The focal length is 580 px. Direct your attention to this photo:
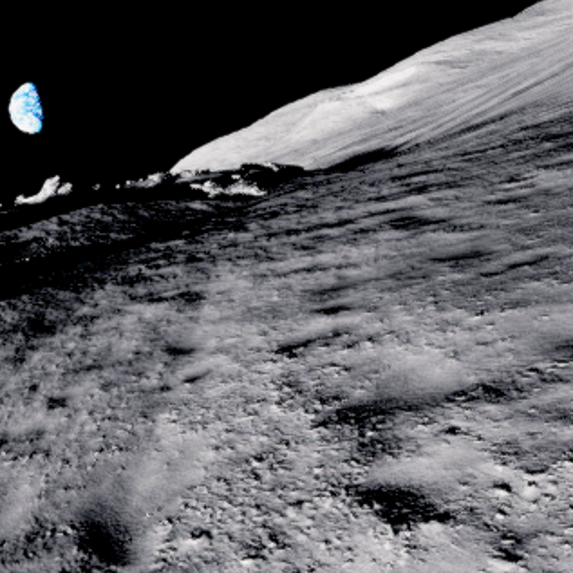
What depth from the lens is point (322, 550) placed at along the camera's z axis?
12.5 feet

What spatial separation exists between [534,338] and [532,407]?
99cm

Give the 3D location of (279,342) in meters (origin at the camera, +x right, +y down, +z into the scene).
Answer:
(-0.15, 0.65, 7.44)

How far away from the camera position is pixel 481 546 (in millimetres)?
3425

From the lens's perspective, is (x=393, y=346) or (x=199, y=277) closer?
(x=393, y=346)

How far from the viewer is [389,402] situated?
5.12m

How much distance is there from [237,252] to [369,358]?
30.8ft

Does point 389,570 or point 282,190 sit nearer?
point 389,570

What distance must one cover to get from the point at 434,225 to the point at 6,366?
852cm

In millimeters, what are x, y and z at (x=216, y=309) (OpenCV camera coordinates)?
(-1311, 376, 10318)

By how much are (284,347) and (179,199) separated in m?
26.7

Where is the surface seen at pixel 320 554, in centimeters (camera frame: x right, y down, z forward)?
(15, 156, 378)

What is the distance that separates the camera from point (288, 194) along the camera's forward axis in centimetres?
2790

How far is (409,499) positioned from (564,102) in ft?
79.0

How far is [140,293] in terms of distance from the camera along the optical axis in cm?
1362

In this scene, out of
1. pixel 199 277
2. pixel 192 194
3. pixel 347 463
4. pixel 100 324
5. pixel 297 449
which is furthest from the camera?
pixel 192 194

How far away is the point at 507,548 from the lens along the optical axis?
3355mm

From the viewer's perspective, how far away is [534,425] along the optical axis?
165 inches

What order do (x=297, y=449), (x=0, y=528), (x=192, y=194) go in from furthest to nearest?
(x=192, y=194) > (x=0, y=528) > (x=297, y=449)

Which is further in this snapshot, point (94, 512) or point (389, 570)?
point (94, 512)

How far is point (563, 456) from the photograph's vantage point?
12.6 ft

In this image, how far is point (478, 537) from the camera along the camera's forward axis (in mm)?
3491

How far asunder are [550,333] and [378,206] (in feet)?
32.0
